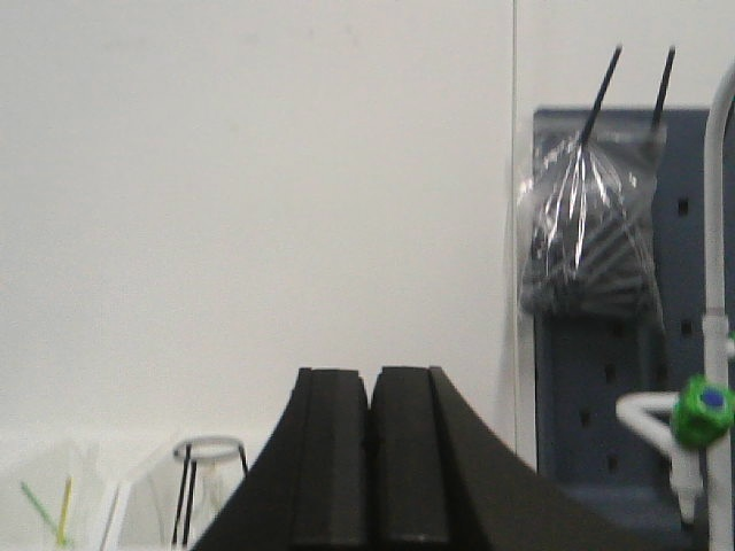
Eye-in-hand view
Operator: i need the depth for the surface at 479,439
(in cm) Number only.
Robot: 9.0
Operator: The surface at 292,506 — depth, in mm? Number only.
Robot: 73
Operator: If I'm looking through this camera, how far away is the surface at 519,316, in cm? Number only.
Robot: 80.4
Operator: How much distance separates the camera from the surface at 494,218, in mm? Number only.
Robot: 823
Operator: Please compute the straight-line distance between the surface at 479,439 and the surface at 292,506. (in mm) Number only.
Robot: 32
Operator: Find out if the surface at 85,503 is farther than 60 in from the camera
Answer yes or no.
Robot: no
